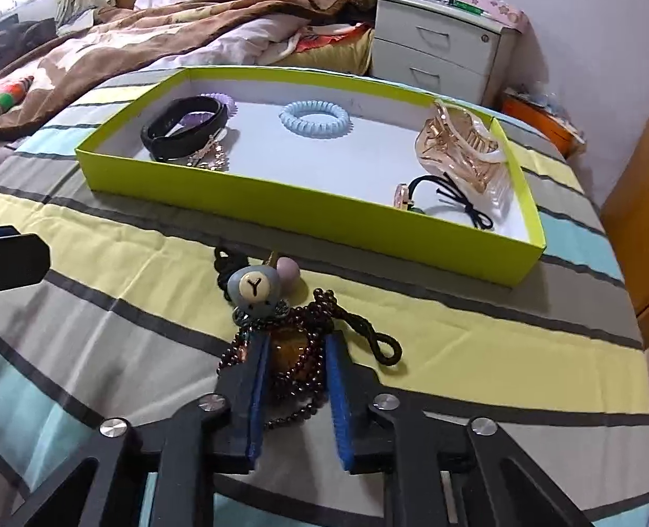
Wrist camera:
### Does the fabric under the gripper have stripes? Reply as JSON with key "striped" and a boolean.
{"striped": true}

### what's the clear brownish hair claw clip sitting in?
the shallow green box

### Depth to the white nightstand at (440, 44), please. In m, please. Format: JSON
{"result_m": 0.737}

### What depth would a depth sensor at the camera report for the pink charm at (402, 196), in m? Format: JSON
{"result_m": 0.164}

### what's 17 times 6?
102

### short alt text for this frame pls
Gripper reaching for hair accessories on striped fabric

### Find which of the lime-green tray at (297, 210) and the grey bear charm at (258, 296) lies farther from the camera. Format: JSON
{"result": "lime-green tray"}

